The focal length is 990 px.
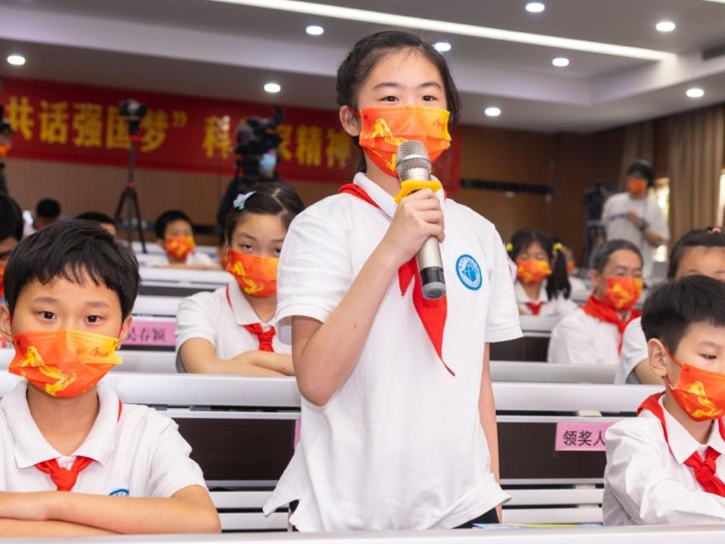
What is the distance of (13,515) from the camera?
116 centimetres

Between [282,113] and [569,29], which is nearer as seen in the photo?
[282,113]

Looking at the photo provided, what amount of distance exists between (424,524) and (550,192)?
11.8 metres

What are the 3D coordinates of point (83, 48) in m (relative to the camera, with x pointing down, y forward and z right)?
(-2.02, 8.97, -2.52)

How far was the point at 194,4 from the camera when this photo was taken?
325 inches

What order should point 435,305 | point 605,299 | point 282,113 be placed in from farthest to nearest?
point 282,113 → point 605,299 → point 435,305

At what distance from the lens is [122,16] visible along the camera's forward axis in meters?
8.79

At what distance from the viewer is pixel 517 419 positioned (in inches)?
74.7

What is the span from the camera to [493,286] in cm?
133

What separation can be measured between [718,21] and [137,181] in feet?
20.9

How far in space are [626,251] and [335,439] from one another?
258 cm

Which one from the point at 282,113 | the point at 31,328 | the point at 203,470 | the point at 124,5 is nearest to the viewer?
the point at 31,328

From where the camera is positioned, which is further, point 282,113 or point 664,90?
point 664,90

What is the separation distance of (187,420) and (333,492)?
0.60 metres

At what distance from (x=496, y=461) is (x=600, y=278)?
91.0 inches

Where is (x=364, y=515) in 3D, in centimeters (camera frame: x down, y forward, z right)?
(29, 117, 0)

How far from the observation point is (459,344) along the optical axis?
3.99 ft

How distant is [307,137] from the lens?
38.4 ft

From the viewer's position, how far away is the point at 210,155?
37.4 ft

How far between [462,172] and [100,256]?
11.0 meters

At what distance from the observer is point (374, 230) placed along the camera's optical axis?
1259mm

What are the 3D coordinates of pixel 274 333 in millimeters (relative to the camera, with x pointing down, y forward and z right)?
(141, 2284, -203)

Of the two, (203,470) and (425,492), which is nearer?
(425,492)
